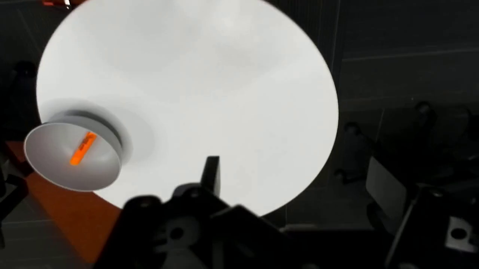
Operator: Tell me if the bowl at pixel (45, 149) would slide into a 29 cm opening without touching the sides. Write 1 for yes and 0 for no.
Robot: 1
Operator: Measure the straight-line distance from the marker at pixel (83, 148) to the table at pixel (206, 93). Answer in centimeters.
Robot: 28.2
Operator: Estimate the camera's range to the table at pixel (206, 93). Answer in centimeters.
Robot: 52.5
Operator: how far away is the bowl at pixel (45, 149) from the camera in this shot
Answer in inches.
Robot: 21.6
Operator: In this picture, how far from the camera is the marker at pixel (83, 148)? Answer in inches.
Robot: 22.2
